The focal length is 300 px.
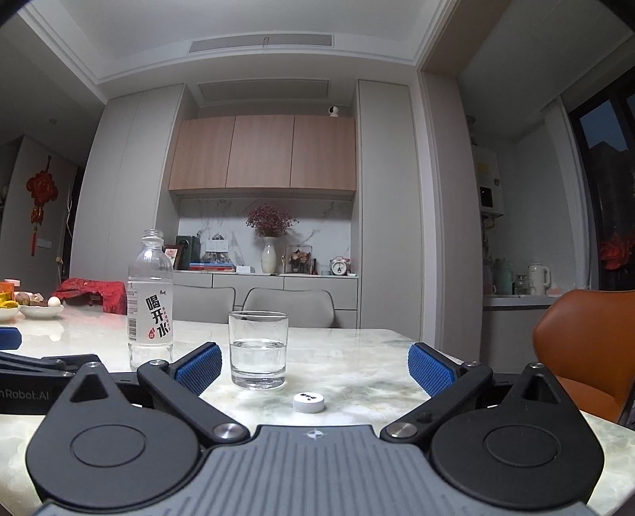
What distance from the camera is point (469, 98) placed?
1.722 meters

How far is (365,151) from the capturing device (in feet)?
5.593

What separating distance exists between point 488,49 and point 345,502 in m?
2.168

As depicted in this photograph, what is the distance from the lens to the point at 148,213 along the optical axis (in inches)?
64.37

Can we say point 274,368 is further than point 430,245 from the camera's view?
No

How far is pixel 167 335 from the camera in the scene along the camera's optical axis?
321 mm

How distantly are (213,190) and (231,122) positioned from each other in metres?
0.505

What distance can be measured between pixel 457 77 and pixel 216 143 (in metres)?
1.726

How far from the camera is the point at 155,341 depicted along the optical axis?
1.005 feet

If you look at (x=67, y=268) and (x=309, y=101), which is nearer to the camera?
(x=309, y=101)

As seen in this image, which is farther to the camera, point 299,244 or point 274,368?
point 299,244

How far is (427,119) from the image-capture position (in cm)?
149.7

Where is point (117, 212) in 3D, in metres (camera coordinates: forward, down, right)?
(1.625, -0.424, -1.322)

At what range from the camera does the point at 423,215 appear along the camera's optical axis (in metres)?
1.653

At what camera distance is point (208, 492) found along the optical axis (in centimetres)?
4.1

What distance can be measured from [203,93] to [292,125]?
33.00 inches

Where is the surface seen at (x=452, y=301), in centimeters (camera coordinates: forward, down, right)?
(140.2, 13.2, 69.3)
